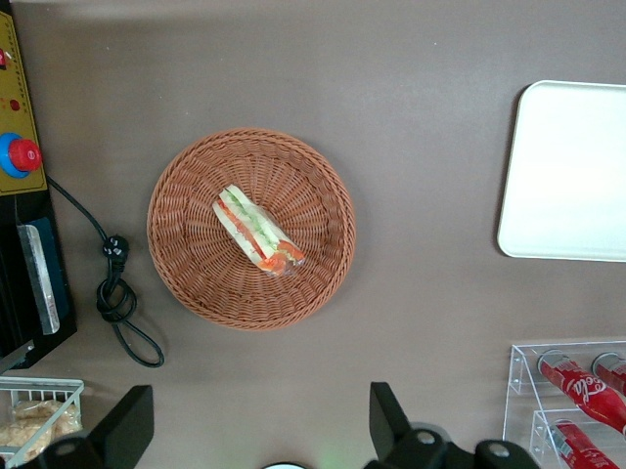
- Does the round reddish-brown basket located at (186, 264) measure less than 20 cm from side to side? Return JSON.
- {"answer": false}
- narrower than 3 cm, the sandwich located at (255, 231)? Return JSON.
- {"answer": false}
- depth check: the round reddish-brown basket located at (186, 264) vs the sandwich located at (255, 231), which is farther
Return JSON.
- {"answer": "round reddish-brown basket"}
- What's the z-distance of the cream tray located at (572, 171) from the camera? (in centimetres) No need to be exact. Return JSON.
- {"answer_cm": 58}
